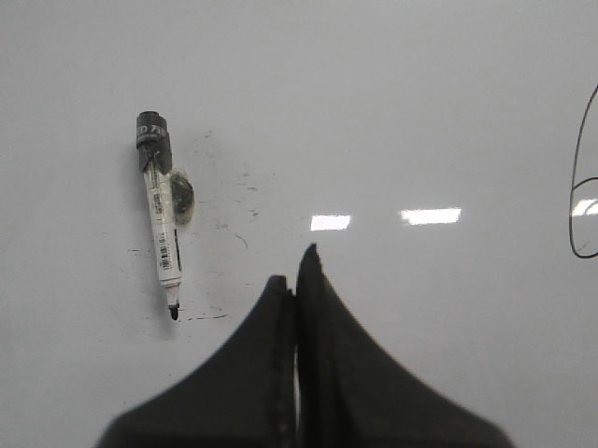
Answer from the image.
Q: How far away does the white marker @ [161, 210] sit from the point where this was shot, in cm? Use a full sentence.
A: The white marker @ [161, 210] has a depth from the camera of 30.0 cm.
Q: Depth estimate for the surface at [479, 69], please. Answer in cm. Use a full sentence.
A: The distance from the camera to the surface at [479, 69] is 34.6 cm.
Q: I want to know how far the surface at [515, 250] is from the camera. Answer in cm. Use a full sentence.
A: The surface at [515, 250] has a depth from the camera of 33.0 cm.
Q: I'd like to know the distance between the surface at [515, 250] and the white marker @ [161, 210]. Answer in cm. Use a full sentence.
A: The distance separating the surface at [515, 250] and the white marker @ [161, 210] is roughly 24.8 cm.
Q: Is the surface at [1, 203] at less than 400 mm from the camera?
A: yes
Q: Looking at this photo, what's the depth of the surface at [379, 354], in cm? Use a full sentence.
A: The surface at [379, 354] has a depth from the camera of 8.3 cm.
